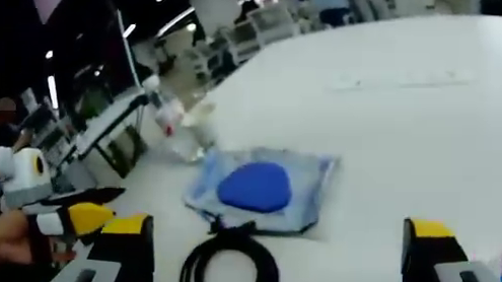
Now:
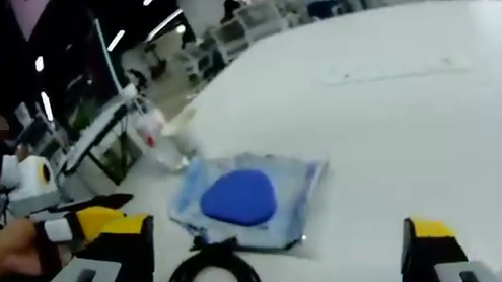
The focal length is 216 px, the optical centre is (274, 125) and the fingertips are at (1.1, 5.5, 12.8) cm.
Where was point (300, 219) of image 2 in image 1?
[316, 205]
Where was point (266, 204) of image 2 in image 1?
[282, 193]
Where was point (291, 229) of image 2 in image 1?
[307, 214]
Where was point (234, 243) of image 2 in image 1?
[252, 227]
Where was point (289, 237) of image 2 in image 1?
[305, 221]
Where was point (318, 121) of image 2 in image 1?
[331, 122]
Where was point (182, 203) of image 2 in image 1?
[197, 190]
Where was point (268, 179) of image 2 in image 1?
[284, 170]
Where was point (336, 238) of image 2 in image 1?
[346, 225]
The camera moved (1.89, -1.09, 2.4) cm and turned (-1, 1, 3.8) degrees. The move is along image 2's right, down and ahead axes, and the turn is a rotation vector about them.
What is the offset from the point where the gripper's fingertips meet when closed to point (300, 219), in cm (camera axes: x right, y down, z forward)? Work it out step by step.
Same point in image 1: (316, 205)
Lens distortion: too large to triangulate
Estimated depth ≈ 17.2 cm
Right of the camera ≈ 2.2 cm
Down from the camera ≈ 8.1 cm
From the fingertips = (right, down, depth) - fingertips = (2.2, 8.1, 17.2) - (1.1, 5.5, 12.8) = (1.1, 2.6, 4.4) cm
Would the fingertips close on that exact spot? no
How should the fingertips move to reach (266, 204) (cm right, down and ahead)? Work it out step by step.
Same point in image 1: (282, 193)
Lens distortion: small
Without the rotation = (282, 193) rotated by (1, -1, -3.8) degrees = (283, 188)
Shift in x = 283 - 266 = 17 px
Pixels from centre = 283 - 274 = 9 px
Depth = (focal length * move right - pixels from centre * move ahead) / shift = (216 * 1.89 - 9 * 2.4) / 17 = (408.24 - 21.6) / 17 = 386.64 / 17 = 22.7 cm
Right of the camera ≈ -1.0 cm
Down from the camera ≈ 8.7 cm
From the fingertips = (right, down, depth) - fingertips = (-1.0, 8.7, 22.7) - (1.1, 5.5, 12.8) = (-2.1, 3.2, 9.9) cm
Would the fingertips close on that exact spot? no
